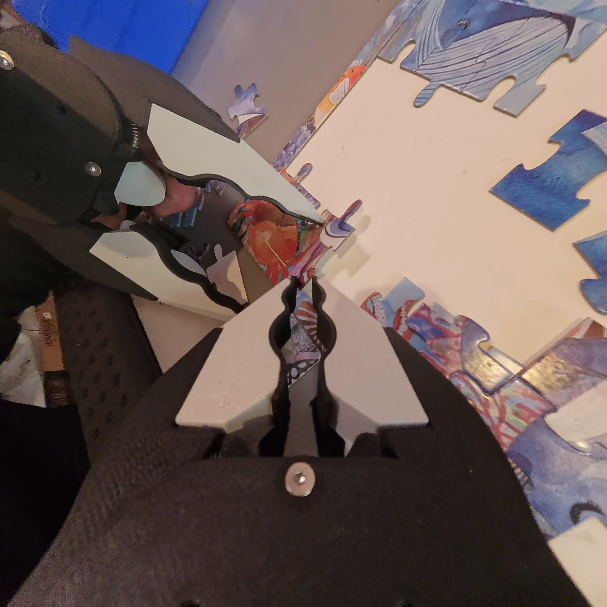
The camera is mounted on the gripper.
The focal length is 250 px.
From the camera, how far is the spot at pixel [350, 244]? 16.0cm.
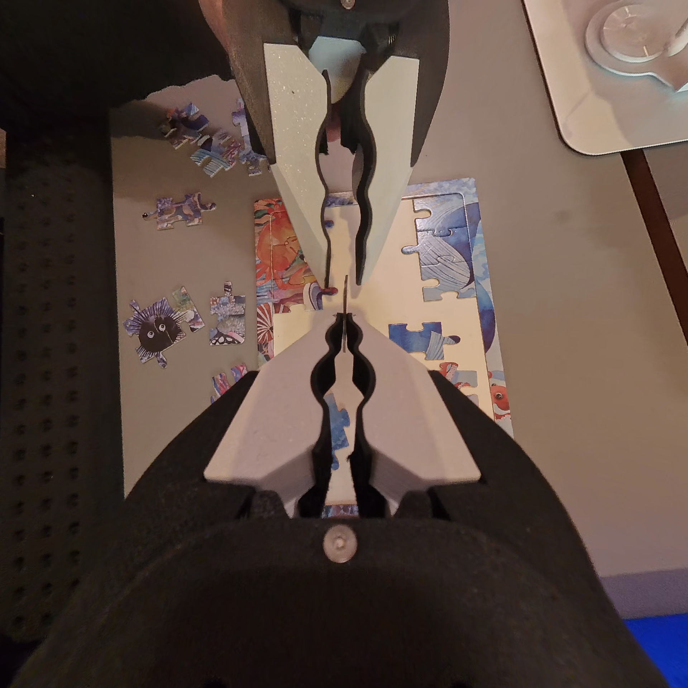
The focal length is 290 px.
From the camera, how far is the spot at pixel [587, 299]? 25.4cm.
